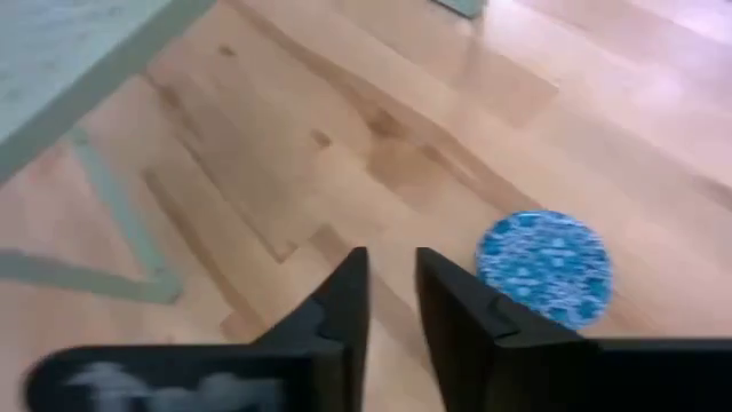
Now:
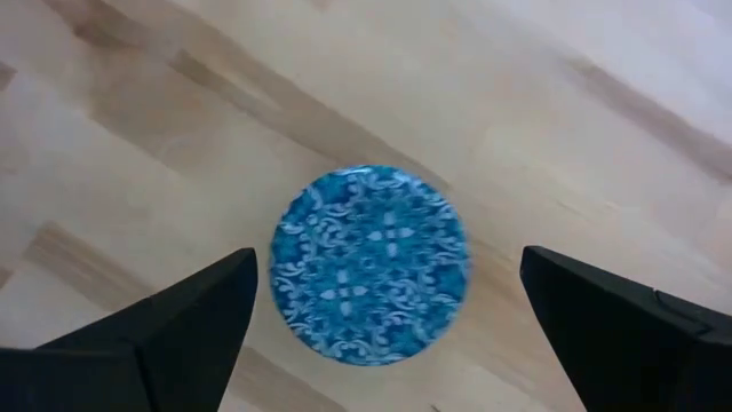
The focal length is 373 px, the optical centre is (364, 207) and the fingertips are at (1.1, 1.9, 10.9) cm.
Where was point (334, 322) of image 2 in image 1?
[514, 297]
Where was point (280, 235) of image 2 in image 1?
[487, 239]
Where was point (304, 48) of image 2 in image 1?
[502, 150]
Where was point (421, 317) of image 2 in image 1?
[575, 307]
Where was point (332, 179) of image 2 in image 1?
[524, 213]
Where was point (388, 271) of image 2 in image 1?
[553, 275]
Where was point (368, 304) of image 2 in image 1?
[538, 291]
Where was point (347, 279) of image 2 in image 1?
[525, 273]
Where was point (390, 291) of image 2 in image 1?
[554, 286]
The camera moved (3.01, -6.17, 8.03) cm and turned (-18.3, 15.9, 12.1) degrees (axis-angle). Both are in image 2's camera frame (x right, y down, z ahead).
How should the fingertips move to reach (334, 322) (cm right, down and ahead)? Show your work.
In image 1: (514, 297)
Lens distortion: small
Corrected for the turn = (514, 297) rotated by (18.3, -15.9, -12.1) degrees = (404, 154)
Shift in y = 154 − 322 = -168 px
Pixels from centre = 154 − 207 = -53 px
Depth = (focal length × move down − pixels from centre × move ahead) ÷ shift = (373 × (-6.17) − (-53) × 8.03) ÷ (-168) = (-2301.41 − (-425.59)) ÷ (-168) = -1875.82 ÷ (-168) = 11.2 cm
Right of the camera = (x − centre x) × depth ÷ focal length = (334 − 364) × 11.2 ÷ 373 = -0.9 cm
Down from the camera = (y − centre y) × depth ÷ focal length = (322 − 207) × 11.2 ÷ 373 = 3.5 cm
Offset = (right, down, depth) − fingertips = (-0.9, 3.5, 11.2) − (1.1, 1.9, 10.9) = (-2.0, 1.6, 0.3) cm
Would closing now pinch that exact spot? maybe
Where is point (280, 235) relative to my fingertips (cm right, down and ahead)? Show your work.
In image 1: (487, 239)
Lens distortion: small
Corrected for the turn = (487, 239) rotated by (18.3, -15.9, -12.1) degrees = (373, 104)
Shift in y = 104 − 235 = -131 px
Pixels from centre = 104 − 207 = -103 px
Depth = (focal length × move down − pixels from centre × move ahead) ÷ shift = (373 × (-6.17) − (-103) × 8.03) ÷ (-131) = (-2301.41 − (-827.09)) ÷ (-131) = -1474.32 ÷ (-131) = 11.3 cm
Right of the camera = (x − centre x) × depth ÷ focal length = (280 − 364) × 11.3 ÷ 373 = -2.5 cm
Down from the camera = (y − centre y) × depth ÷ focal length = (235 − 207) × 11.3 ÷ 373 = 0.8 cm
Offset = (right, down, depth) − fingertips = (-2.5, 0.8, 11.3) − (1.1, 1.9, 10.9) = (-3.6, -1.1, 0.4) cm
Would closing now pinch that exact spot? maybe
